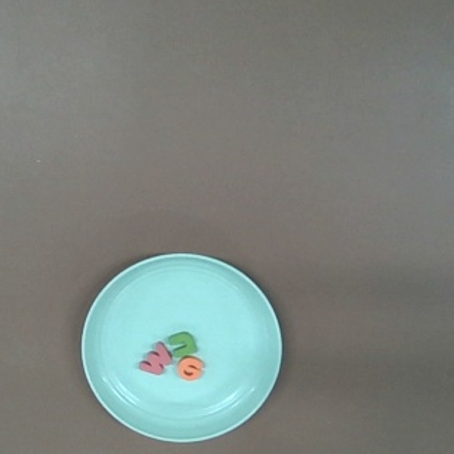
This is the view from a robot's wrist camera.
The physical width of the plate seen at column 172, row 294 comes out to 20 centimeters.
